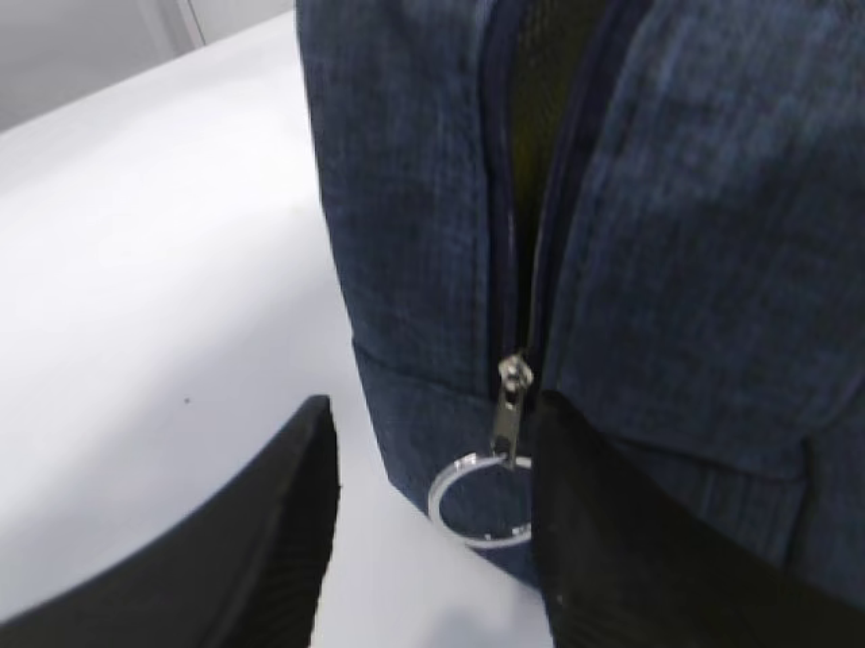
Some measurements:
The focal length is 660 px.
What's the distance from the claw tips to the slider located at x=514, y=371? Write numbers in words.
three centimetres
